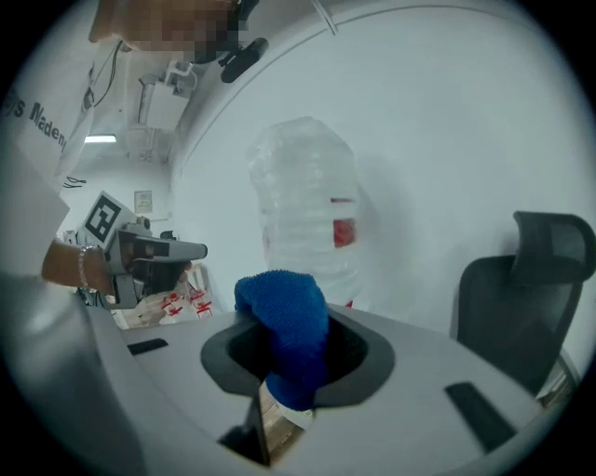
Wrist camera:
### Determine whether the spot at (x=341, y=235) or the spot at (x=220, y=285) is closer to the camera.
the spot at (x=341, y=235)

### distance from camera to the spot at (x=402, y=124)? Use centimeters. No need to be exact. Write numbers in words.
thirty centimetres

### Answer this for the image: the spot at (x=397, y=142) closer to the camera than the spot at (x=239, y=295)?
no

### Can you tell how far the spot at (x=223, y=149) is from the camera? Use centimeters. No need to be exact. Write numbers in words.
eighty-eight centimetres

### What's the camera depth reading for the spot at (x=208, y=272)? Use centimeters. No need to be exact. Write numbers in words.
one hundred forty-two centimetres

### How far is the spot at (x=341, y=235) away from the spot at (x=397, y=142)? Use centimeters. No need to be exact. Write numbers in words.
thirty-five centimetres

